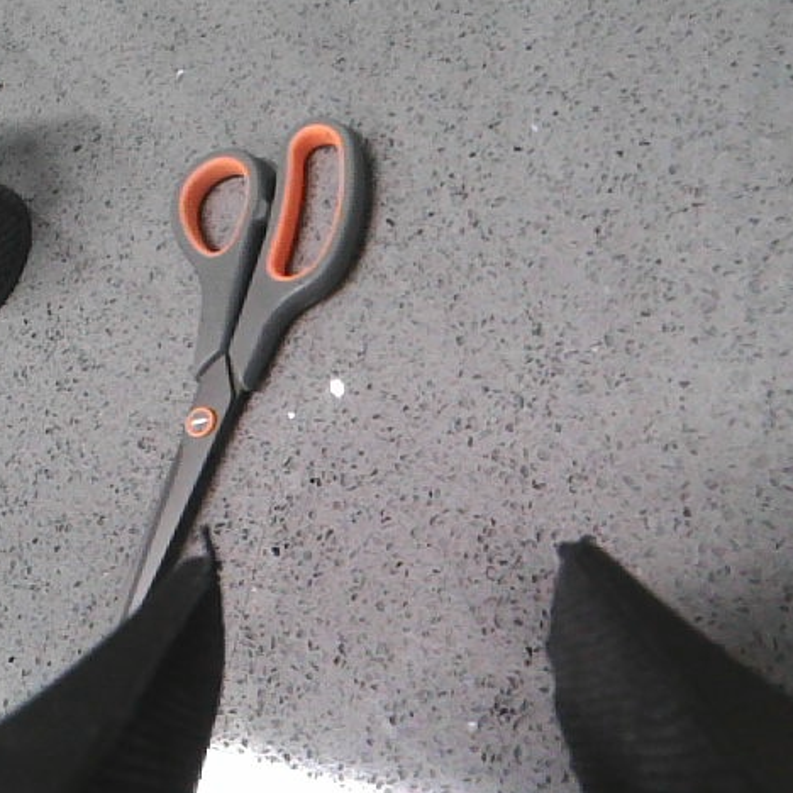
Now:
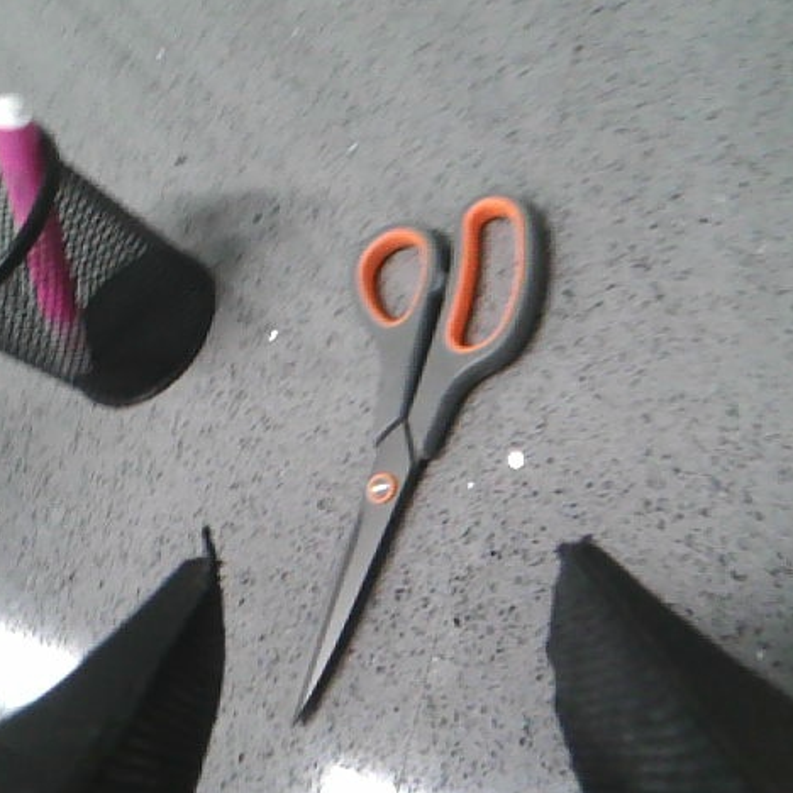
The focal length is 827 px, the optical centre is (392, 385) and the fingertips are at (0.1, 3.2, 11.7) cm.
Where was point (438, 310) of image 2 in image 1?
[261, 240]
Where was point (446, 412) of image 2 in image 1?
[268, 342]
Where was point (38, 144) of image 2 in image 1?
out of view
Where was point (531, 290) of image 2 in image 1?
[354, 219]
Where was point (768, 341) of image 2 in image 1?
[571, 263]
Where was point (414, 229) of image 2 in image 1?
[239, 157]
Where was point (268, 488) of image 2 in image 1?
[86, 431]
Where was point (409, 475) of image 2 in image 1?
[229, 407]
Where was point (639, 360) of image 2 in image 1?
[455, 285]
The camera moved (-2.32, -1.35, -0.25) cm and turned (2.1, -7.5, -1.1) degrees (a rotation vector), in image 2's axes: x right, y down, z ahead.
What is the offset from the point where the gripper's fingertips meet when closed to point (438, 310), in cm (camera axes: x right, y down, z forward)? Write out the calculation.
Match in image 1: (261, 240)
Lens distortion: small
Corrected for the turn = (261, 240) rotated by (-2.1, 7.5, 1.1) degrees = (373, 271)
Shift in x = 373 - 438 = -65 px
Pixels from centre = 373 - 392 = -19 px
Depth = (focal length * move right - pixels from centre * move ahead) / shift = (827 * (-2.32) - (-19) * (-0.25)) / (-65) = (-1918.64 - 4.75) / (-65) = -1923.39 / (-65) = 29.6 cm
Right of the camera = (x - centre x) * depth / focal length = (438 - 392) * 29.6 / 827 = 1.6 cm
Down from the camera = (y - centre y) * depth / focal length = (310 - 385) * 29.6 / 827 = -2.7 cm
Offset = (right, down, depth) - fingertips = (1.6, -2.7, 29.6) - (0.1, 3.2, 11.7) = (1.5, -5.9, 17.9) cm
Between the fingers? no
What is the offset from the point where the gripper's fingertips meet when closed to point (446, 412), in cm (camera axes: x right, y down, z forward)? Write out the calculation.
Match in image 1: (268, 342)
Lens distortion: small
Corrected for the turn = (268, 342) rotated by (-2.1, 7.5, 1.1) degrees = (378, 371)
Shift in x = 378 - 446 = -68 px
Pixels from centre = 378 - 392 = -14 px
Depth = (focal length * move right - pixels from centre * move ahead) / shift = (827 * (-2.32) - (-14) * (-0.25)) / (-68) = (-1918.64 - 3.5) / (-68) = -1922.14 / (-68) = 28.3 cm
Right of the camera = (x - centre x) * depth / focal length = (446 - 392) * 28.3 / 827 = 1.8 cm
Down from the camera = (y - centre y) * depth / focal length = (412 - 385) * 28.3 / 827 = 0.9 cm
Offset = (right, down, depth) - fingertips = (1.8, 0.9, 28.3) - (0.1, 3.2, 11.7) = (1.7, -2.3, 16.6) cm
Between the fingers? no
